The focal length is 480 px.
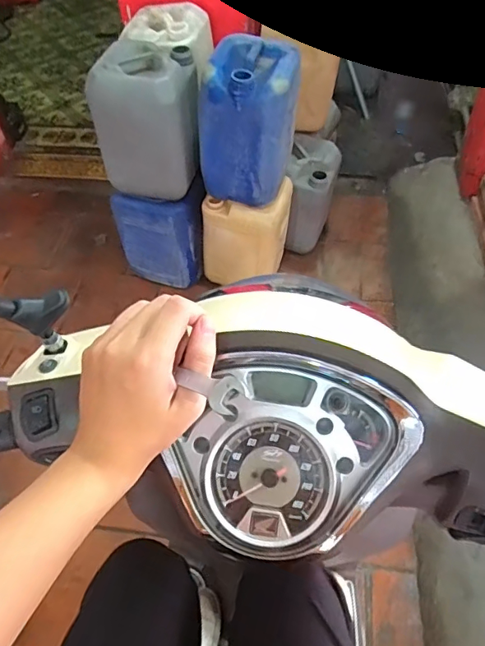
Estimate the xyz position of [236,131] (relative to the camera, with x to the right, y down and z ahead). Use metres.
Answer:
(-0.017, -0.514, 1.302)

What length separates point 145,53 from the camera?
4.359 feet

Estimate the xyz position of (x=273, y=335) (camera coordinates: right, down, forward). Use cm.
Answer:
(2.3, 0.9, 35.4)

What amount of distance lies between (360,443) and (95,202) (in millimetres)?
1986

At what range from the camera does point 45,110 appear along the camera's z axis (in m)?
2.54

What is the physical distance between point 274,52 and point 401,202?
2.951 feet

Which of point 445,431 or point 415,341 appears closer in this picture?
point 445,431

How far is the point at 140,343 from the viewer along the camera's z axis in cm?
30.8

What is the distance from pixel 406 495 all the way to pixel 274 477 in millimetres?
97

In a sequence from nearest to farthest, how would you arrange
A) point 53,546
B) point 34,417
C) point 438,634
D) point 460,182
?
1. point 53,546
2. point 34,417
3. point 438,634
4. point 460,182

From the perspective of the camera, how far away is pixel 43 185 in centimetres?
221.7

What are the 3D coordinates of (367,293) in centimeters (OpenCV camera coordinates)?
(47.7, -11.4, 184.1)

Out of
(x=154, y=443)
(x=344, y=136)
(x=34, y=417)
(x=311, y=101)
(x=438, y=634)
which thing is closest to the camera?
(x=154, y=443)

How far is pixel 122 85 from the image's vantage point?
1277 mm

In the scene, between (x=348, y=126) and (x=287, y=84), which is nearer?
(x=287, y=84)

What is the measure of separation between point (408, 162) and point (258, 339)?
7.517ft

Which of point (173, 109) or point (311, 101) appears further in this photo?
point (311, 101)

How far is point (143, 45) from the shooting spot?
134.5 cm

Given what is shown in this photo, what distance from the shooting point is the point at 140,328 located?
31.6cm

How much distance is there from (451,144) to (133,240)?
168.0 centimetres

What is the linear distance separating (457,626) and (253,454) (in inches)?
42.46

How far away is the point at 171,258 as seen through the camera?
1.65 meters

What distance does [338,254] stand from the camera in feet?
6.46
